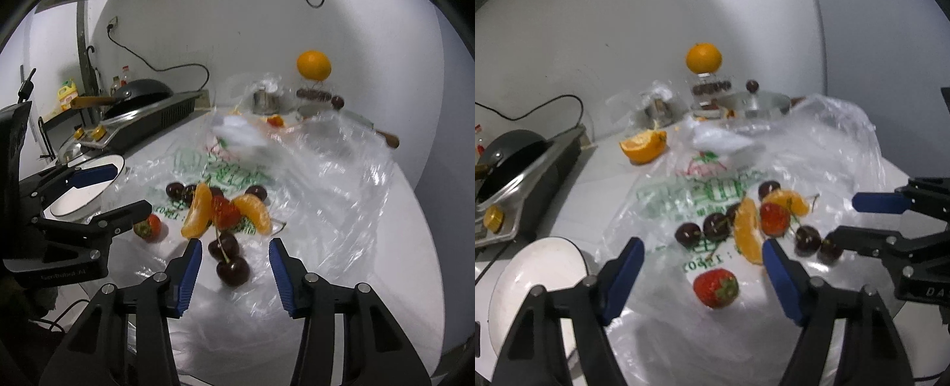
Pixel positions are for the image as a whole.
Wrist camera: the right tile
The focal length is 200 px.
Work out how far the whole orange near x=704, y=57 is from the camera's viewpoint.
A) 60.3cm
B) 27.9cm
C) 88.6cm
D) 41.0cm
D
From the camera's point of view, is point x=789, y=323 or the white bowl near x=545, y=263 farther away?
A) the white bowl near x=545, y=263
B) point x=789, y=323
A
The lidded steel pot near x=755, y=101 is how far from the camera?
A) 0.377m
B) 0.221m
A
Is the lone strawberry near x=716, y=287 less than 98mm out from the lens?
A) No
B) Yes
A
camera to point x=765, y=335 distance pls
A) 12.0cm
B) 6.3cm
A
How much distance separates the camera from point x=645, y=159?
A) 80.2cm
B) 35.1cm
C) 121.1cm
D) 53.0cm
B
